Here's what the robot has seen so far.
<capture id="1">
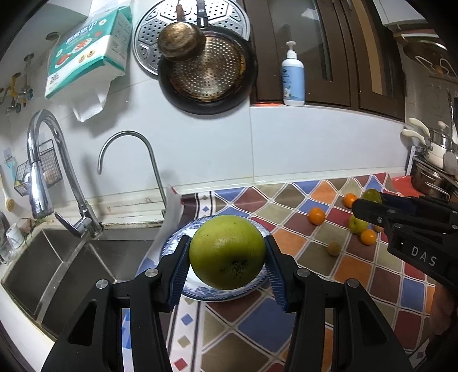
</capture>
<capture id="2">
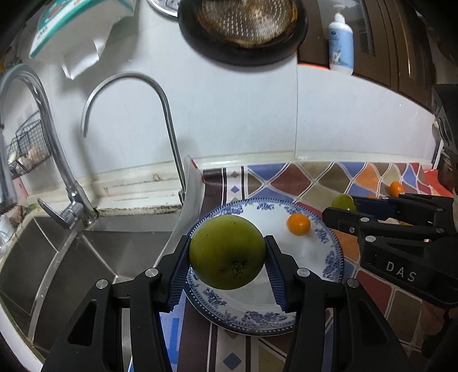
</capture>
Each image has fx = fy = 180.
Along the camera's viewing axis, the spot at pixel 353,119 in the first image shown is forty centimetres out.
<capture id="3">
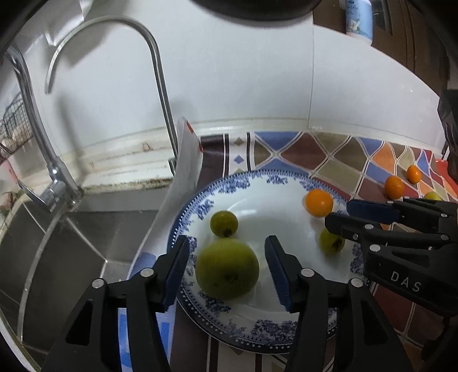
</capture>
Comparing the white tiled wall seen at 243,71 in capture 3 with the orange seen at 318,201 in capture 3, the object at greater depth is the white tiled wall.
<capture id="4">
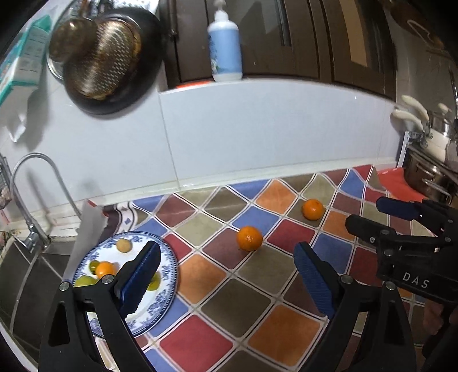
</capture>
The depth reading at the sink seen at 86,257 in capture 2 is twenty-six centimetres.
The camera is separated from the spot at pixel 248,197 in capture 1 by forty-six centimetres.
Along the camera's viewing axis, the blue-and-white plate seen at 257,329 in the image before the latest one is eleven centimetres out.
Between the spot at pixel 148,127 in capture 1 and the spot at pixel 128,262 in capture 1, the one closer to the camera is the spot at pixel 128,262 in capture 1.
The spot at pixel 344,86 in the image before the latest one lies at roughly twenty-three centimetres from the camera.
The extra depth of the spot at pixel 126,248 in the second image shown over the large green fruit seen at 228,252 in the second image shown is nineteen centimetres.
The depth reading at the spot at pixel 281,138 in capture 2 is thirty-four centimetres.
